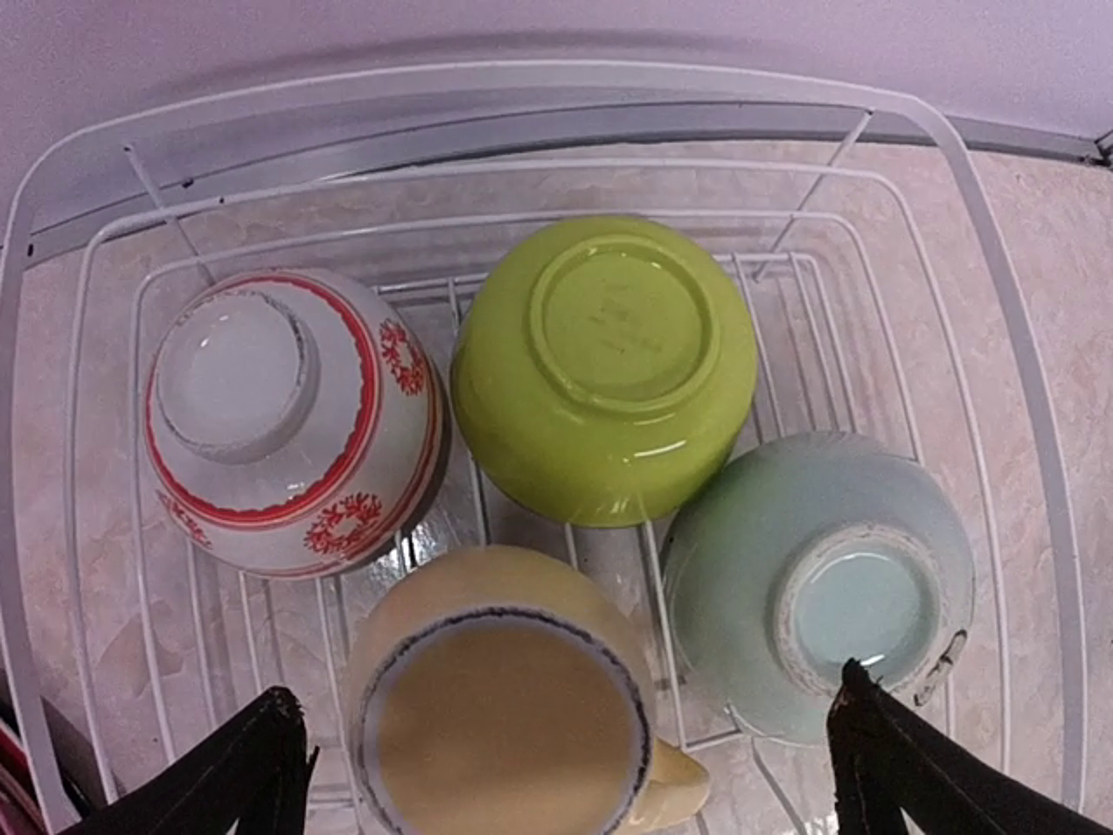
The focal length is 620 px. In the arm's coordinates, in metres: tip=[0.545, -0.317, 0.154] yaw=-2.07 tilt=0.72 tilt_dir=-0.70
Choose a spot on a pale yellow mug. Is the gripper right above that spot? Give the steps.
Pale yellow mug: pixel (499, 694)
Spot straight below the gripper: (559, 714)
Gap right in the picture ≈ -0.010 m
Gap up in the picture ≈ 0.004 m
Picture right, in the arm's axes = (cos(yaw), sin(yaw)) = (cos(-2.07), sin(-2.07)) = (-0.479, -0.878)
Picture up, in the arm's axes = (-sin(yaw), cos(yaw)) = (0.878, -0.479)
Move = gap right × picture right + gap up × picture up = -0.010 × (-0.479, -0.878) + 0.004 × (0.878, -0.479) = (0.008, 0.007) m
Target = tip + move = (0.545, -0.317) + (0.008, 0.007) = (0.553, -0.310) m
Length of the move = √(0.008² + 0.007²) = 0.011 m
Lined up (within 0.02 m)? 0.011 < 0.02, so yes
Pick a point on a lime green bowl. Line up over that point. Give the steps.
Lime green bowl: pixel (604, 366)
Spot straight below the gripper: (559, 714)
Gap right in the picture ≈ 0.026 m
Gap up in the picture ≈ 0.085 m
Picture right, in the arm's axes = (cos(yaw), sin(yaw)) = (cos(-2.07), sin(-2.07)) = (-0.479, -0.878)
Picture up, in the arm's axes = (-sin(yaw), cos(yaw)) = (0.878, -0.479)
Move = gap right × picture right + gap up × picture up = 0.026 × (-0.479, -0.878) + 0.085 × (0.878, -0.479) = (0.062, -0.064) m
Target = tip + move = (0.545, -0.317) + (0.062, -0.064) = (0.607, -0.381) m
Length of the move = √(0.062² + (-0.064)²) = 0.089 m
Lined up before moving (within 0.02 m)? 0.089 ≥ 0.02, so no
